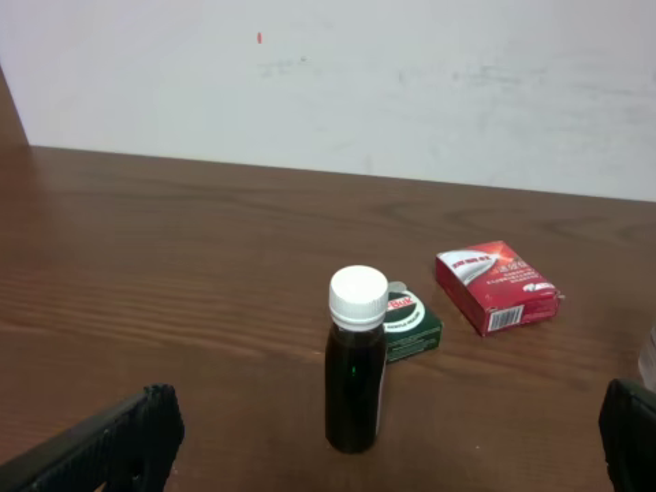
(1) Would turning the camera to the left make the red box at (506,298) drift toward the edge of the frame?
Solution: yes
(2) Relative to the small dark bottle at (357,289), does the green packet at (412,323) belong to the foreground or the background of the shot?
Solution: the background
